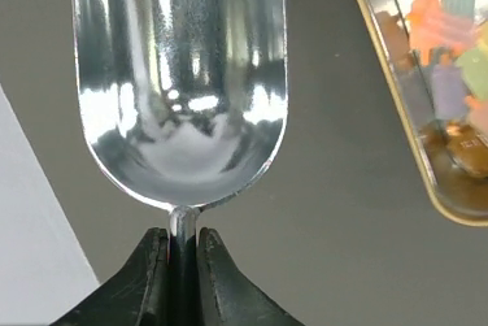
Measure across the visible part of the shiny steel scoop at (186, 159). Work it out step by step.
Physical span: about 4.5 cm
Edge pixels: (98, 162), (273, 157)
Span in pixels = sqrt((273 - 98)^2 + (162 - 157)^2) = 175 px
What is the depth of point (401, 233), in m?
0.331
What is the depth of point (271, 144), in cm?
12.8
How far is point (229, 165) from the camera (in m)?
0.126
